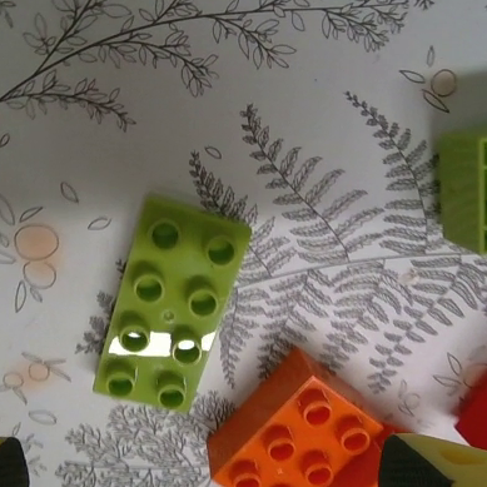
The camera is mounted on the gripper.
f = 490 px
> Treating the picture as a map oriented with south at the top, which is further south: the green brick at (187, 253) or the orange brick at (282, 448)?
the green brick
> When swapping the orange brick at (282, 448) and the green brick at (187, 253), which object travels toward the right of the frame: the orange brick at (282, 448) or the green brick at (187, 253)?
the green brick
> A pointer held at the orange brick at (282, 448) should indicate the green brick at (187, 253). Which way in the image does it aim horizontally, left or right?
left
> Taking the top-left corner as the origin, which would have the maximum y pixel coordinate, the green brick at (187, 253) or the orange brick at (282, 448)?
the orange brick
